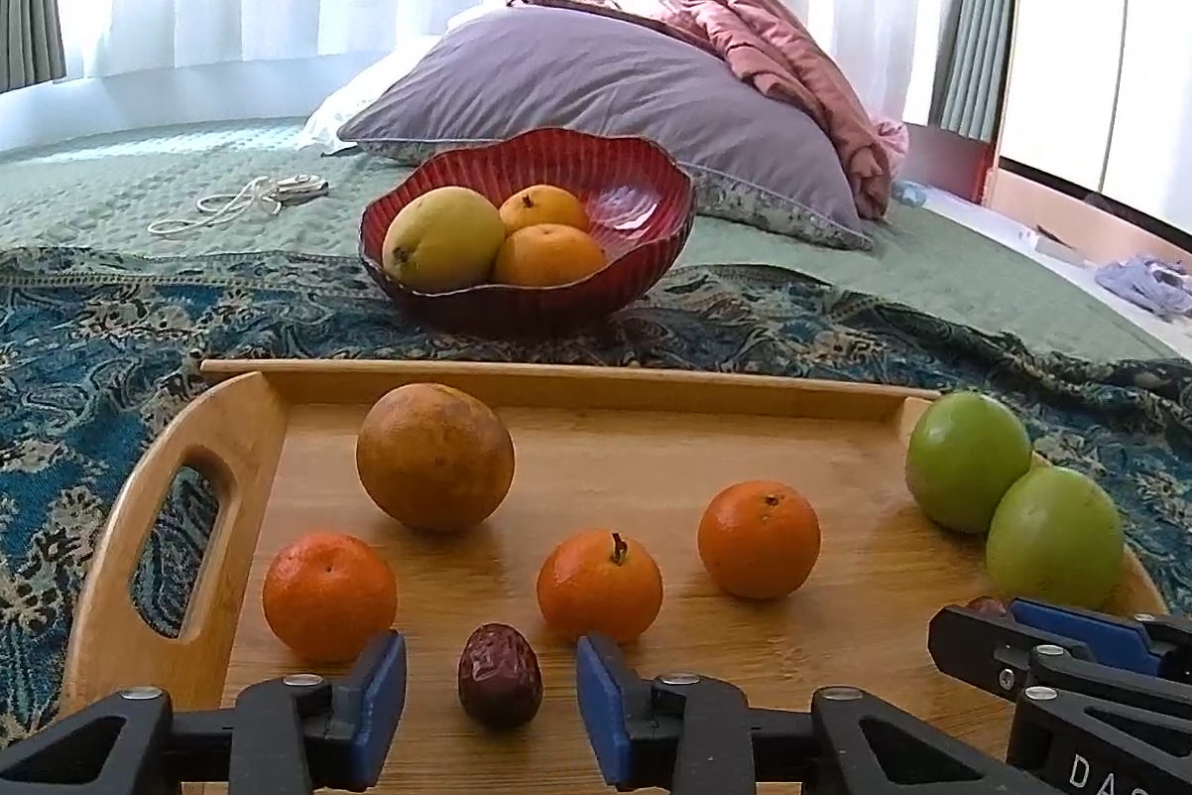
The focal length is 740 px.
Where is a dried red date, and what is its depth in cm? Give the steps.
Pixel: (497, 676)
Edges: (500, 624), (500, 728)
Span in pixels = 728 - 624 = 104 px
Real span ≈ 2.7 cm
Distance from the camera = focal length × real span / span in pixels = 740 × 2.7 / 104 = 19.2 cm
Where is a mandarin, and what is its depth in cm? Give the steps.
Pixel: (326, 587)
Edges: (278, 636), (377, 553)
Span in pixels = √((377 - 278)² + (636 - 553)²) = 129 px
Real span ≈ 3.5 cm
Distance from the camera = focal length × real span / span in pixels = 740 × 3.5 / 129 = 20.1 cm
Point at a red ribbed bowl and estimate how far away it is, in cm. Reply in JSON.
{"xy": [635, 193], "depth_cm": 47.5}
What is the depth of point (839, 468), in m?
0.31
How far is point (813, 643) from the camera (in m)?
0.22
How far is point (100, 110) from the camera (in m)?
1.40
